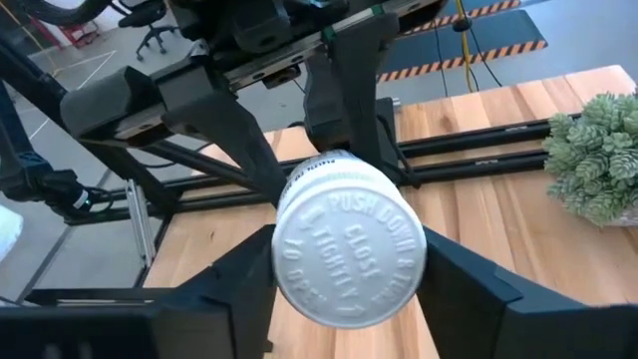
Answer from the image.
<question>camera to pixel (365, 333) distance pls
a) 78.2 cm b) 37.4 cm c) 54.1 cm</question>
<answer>b</answer>
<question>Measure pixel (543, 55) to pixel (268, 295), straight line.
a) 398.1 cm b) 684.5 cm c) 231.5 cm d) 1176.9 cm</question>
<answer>c</answer>
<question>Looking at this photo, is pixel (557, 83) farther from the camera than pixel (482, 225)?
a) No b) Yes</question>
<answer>b</answer>
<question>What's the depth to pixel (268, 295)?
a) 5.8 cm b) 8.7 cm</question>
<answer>b</answer>
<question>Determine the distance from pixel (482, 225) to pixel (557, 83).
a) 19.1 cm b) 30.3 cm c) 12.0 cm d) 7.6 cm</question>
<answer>b</answer>
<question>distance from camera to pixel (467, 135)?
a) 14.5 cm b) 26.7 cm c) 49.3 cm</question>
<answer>c</answer>
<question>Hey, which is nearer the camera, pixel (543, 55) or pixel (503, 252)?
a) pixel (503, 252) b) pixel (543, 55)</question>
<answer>a</answer>
